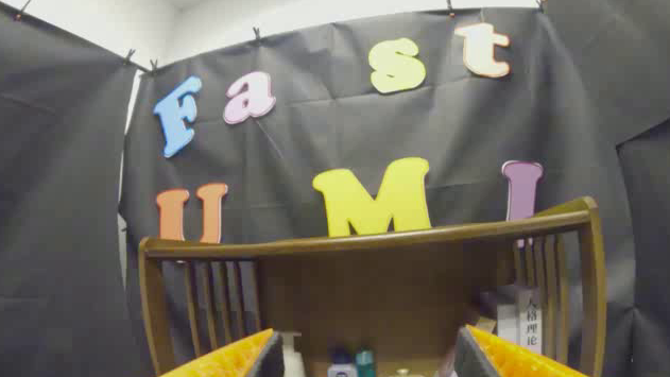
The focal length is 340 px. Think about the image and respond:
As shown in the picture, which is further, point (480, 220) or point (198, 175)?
point (198, 175)

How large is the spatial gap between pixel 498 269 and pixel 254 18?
2.178 metres

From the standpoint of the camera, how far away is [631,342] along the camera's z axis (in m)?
0.593

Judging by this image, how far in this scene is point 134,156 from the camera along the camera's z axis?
1268 mm

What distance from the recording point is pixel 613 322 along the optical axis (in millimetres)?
656

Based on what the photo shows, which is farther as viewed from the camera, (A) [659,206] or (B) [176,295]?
(B) [176,295]

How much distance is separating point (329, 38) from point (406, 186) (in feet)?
2.513

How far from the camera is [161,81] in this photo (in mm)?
1429

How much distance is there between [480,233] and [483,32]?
3.772ft

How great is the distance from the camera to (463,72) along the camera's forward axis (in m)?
1.040

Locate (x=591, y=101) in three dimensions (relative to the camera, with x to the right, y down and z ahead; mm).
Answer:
(805, -330, 824)

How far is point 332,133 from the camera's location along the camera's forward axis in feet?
3.615

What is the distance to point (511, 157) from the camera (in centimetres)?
92.5

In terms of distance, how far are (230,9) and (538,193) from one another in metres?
2.379

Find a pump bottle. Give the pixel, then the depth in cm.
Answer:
(294,367), 55.9 cm

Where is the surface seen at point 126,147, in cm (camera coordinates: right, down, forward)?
(-92.9, -21.2, 129.9)

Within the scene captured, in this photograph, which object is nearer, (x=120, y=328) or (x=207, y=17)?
(x=120, y=328)

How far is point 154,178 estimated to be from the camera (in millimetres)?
1239
